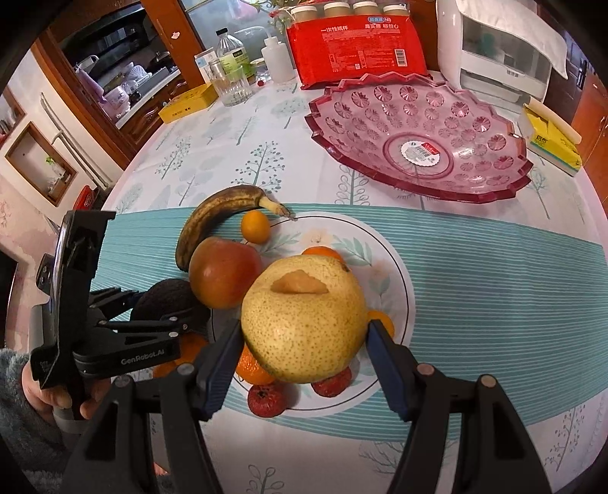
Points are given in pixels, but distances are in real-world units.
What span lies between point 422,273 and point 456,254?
44 mm

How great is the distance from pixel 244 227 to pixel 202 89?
537mm

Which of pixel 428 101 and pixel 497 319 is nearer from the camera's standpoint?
pixel 497 319

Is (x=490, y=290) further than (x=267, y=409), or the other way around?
(x=490, y=290)

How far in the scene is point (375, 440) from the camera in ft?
0.477

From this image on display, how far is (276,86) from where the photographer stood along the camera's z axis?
1.441 feet

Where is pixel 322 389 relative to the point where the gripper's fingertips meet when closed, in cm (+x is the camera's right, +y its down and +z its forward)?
(1.2, 5.9, 2.5)

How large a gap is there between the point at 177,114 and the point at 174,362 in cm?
65.3

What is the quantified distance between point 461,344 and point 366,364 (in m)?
0.089

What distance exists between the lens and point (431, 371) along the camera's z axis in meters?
0.068

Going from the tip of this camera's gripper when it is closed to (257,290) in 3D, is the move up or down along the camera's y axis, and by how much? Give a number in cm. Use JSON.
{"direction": "up", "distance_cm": 2.2}

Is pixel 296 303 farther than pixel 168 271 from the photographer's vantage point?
No

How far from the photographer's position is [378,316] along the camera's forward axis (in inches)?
6.43

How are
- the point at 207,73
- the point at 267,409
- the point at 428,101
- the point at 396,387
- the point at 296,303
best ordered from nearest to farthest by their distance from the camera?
the point at 396,387 < the point at 296,303 < the point at 267,409 < the point at 428,101 < the point at 207,73

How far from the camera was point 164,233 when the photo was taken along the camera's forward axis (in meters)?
0.297

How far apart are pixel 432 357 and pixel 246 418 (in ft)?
0.575

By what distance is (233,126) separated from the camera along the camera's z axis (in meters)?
0.384

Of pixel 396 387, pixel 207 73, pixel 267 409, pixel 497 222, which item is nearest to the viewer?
pixel 396 387

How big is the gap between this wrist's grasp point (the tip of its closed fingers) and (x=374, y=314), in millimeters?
64

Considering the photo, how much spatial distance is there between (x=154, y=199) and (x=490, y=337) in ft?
1.691

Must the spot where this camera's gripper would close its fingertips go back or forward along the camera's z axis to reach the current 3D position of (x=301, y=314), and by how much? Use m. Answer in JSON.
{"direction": "back", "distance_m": 0.035}

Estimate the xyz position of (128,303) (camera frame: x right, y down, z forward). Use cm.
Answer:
(-17.8, 4.2, 18.2)

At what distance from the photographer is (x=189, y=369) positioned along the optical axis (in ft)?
0.229

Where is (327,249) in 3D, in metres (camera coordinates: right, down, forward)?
(0.019, -0.010, 0.195)

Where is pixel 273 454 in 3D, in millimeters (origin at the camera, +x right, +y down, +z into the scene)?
(-29, 174, 155)

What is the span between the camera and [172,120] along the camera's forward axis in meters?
0.510

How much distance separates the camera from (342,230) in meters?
0.234
